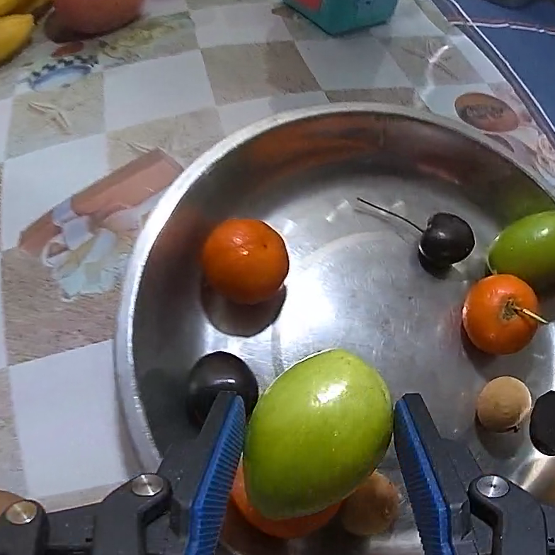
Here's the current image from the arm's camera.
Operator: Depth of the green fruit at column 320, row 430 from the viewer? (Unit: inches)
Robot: 4.2
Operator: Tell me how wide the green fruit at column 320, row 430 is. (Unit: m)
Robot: 0.037
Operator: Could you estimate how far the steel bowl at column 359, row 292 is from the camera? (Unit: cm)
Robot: 20.5
